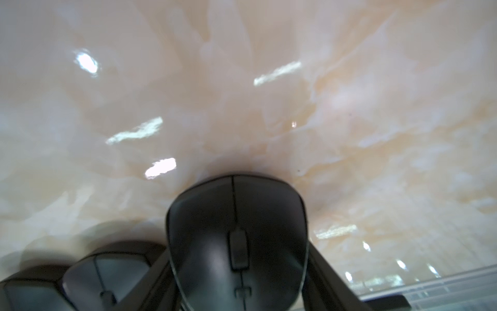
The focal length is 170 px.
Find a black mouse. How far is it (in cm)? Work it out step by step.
Location: (237, 221)
Edge pixels: (167, 242), (308, 242)
Span in the image = 308 - 167 = 141 px
Actual span ~ 5.9 cm
Distance = focal length * actual span / span in the image = 170 * 5.9 / 141 = 7.1 cm
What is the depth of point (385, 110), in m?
0.066
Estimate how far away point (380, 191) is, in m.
0.090
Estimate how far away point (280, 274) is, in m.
0.073
